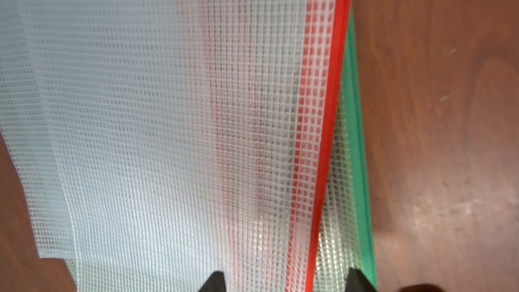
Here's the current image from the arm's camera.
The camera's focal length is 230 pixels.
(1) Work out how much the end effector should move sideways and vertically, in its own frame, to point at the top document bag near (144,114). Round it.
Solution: 8 centimeters left and 4 centimeters up
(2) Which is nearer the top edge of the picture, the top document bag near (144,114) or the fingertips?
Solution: the top document bag near (144,114)
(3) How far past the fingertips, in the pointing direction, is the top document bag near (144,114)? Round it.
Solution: 6 centimeters
